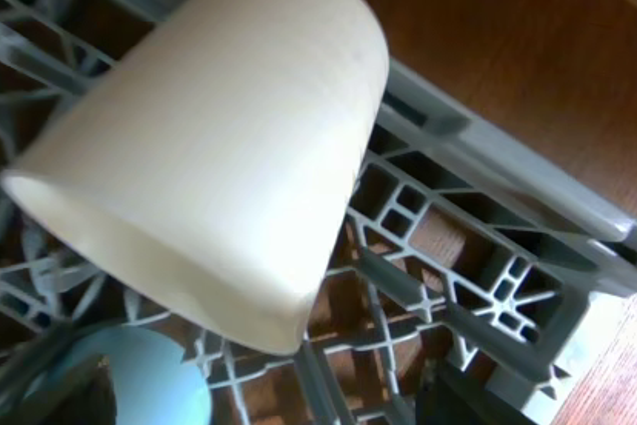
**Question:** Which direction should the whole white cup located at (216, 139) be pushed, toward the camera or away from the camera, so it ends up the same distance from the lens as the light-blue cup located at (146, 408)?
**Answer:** away from the camera

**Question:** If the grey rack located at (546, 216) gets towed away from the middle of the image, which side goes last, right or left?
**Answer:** left

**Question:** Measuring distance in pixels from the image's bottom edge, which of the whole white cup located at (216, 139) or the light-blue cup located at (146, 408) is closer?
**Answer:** the light-blue cup

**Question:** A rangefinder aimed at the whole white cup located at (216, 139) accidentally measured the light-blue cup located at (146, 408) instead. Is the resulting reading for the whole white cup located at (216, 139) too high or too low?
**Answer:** too high

